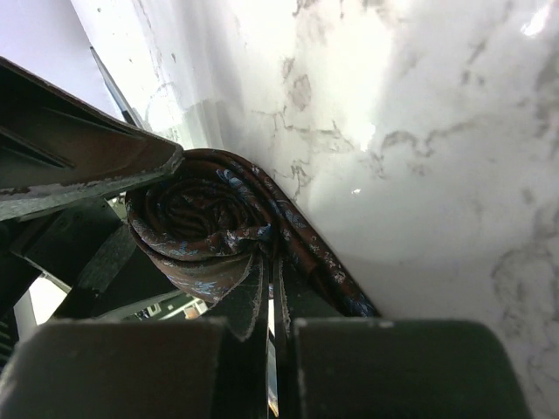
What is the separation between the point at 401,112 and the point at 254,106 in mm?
65

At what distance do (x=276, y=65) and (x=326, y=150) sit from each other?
27mm

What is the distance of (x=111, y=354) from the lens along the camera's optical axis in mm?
32

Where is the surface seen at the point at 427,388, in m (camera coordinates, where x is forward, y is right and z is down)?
(0.030, 0.013, 0.016)

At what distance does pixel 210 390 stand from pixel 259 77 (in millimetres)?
91

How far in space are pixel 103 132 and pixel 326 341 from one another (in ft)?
0.393

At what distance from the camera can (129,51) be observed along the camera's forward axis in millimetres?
287

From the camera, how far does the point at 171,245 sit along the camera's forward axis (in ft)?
0.433

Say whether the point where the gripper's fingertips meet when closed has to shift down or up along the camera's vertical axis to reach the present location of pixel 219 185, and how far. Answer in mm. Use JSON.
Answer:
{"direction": "up", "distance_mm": 31}

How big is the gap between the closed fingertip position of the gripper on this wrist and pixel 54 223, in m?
0.117

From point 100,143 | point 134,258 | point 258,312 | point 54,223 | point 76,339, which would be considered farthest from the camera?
point 134,258

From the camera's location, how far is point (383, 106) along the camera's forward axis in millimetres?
64

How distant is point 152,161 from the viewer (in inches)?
4.56

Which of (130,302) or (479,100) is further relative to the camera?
(130,302)

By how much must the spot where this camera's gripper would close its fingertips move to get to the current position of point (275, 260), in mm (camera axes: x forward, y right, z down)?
(-21, 1, -2)

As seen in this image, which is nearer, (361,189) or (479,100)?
(479,100)

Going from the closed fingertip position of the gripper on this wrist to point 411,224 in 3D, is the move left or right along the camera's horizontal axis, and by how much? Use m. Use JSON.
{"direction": "right", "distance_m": 0.031}

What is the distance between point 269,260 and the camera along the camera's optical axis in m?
0.130

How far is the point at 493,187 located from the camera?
0.052 metres

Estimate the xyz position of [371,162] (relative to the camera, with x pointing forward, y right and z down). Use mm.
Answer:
(75, 21, -10)

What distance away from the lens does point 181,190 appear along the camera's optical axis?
0.145m

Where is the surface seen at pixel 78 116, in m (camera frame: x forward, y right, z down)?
(0.126, -0.074, -0.035)

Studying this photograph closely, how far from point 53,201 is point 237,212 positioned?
64 mm

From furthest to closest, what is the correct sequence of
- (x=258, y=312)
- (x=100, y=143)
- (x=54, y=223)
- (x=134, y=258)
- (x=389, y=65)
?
1. (x=134, y=258)
2. (x=54, y=223)
3. (x=100, y=143)
4. (x=258, y=312)
5. (x=389, y=65)

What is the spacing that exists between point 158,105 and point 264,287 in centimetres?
23.6

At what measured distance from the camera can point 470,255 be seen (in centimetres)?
6.2
